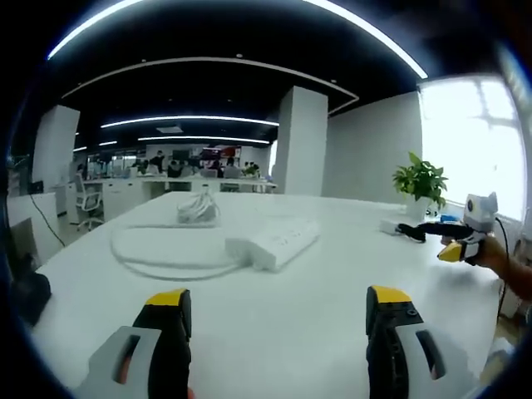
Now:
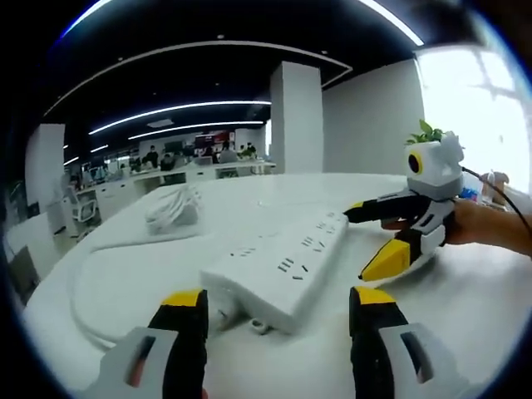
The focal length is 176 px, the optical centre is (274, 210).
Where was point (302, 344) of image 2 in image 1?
[281, 276]
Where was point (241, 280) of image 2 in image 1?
[253, 240]
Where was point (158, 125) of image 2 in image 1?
[167, 130]
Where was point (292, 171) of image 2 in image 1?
[291, 193]
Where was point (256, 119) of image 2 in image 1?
[262, 138]
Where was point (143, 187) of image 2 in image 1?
[149, 189]
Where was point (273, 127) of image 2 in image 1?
[278, 148]
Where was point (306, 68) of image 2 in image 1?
[315, 95]
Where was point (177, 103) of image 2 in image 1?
[188, 112]
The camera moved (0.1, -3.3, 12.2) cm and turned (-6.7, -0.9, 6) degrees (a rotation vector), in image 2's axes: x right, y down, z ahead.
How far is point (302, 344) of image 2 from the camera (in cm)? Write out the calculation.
Match in image 1: (281, 276)
Lens distortion: too large to triangulate
Estimated depth ≈ 8.9 cm
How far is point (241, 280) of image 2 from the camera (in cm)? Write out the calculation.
Match in image 1: (253, 240)
Lens distortion: too large to triangulate
Estimated depth ≈ 11.6 cm
